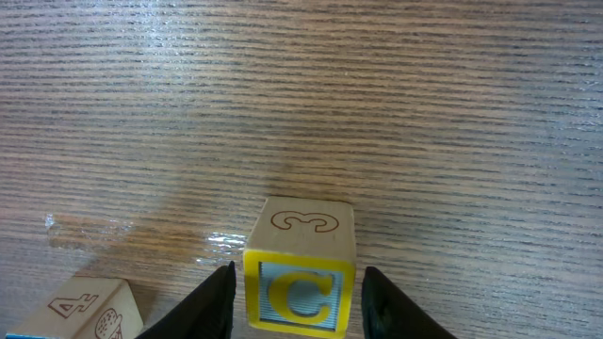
(1) Work out how much the end effector should move sideways and vertically to point at the wooden cube at [300, 249].
Solution: 0.001 meters to the right; 0.018 meters up.
(2) What's the depth of the wooden cube at [300, 249] in this frame?
Solution: About 0.081 meters.
